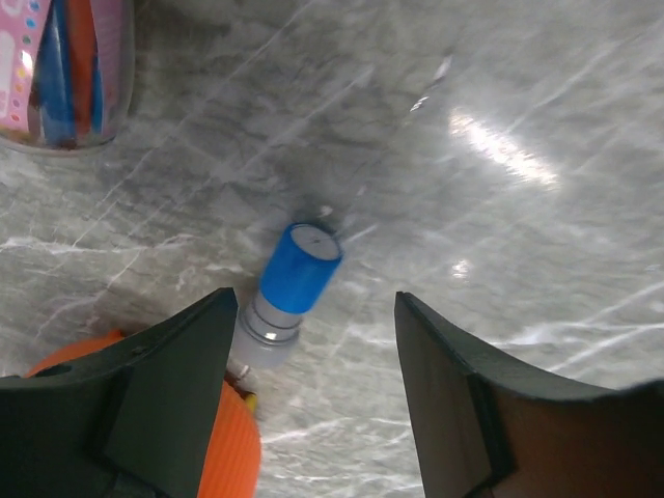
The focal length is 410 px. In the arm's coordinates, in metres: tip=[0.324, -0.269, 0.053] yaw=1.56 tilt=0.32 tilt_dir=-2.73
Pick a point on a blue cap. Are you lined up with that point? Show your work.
Blue cap: pixel (307, 256)
Going straight down, the gripper lands at: (322, 271)
Offset right in the picture ≈ -0.005 m
Offset up in the picture ≈ 0.007 m
Picture right, in the arm's axes = (cos(yaw), sin(yaw)) = (cos(1.56), sin(1.56)) = (0.011, 1.000)
Picture up, in the arm's axes = (-sin(yaw), cos(yaw)) = (-1.000, 0.011)
Move = offset right * picture right + offset up * picture up = -0.005 * (0.011, 1.000) + 0.007 * (-1.000, 0.011) = (-0.007, -0.005) m
New position = tip + move = (0.324, -0.269) + (-0.007, -0.005) = (0.317, -0.274) m
Length of the move = sqrt((-0.007)^2 + (-0.005)^2) = 0.009 m
Lined up (within 0.02 m)? 0.009 < 0.02, so yes
